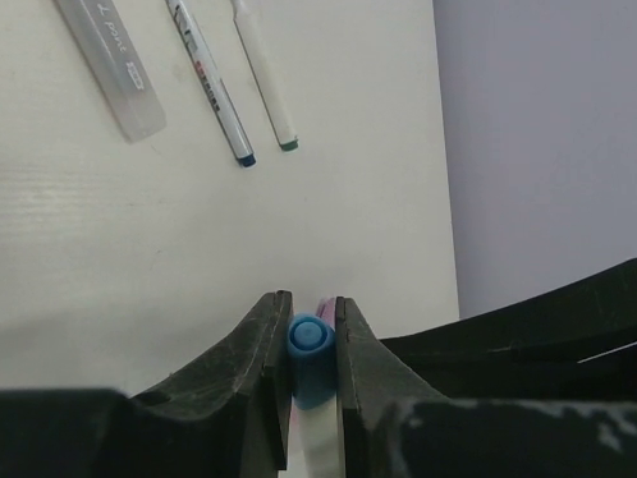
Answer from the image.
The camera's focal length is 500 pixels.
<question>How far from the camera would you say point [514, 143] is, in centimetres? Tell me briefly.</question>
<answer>Roughly 71.4 cm from the viewpoint.</answer>
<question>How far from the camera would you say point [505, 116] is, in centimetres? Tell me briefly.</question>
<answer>Roughly 71.8 cm from the viewpoint.</answer>
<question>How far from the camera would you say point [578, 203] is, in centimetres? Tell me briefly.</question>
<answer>Roughly 67.6 cm from the viewpoint.</answer>
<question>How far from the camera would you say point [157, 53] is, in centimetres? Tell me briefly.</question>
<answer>Roughly 26.3 cm from the viewpoint.</answer>
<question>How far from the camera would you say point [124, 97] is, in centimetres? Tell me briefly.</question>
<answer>Roughly 23.3 cm from the viewpoint.</answer>
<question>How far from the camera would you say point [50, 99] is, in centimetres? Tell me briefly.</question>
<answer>Roughly 21.2 cm from the viewpoint.</answer>
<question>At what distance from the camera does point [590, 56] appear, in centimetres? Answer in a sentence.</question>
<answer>The depth is 65.4 cm.</answer>
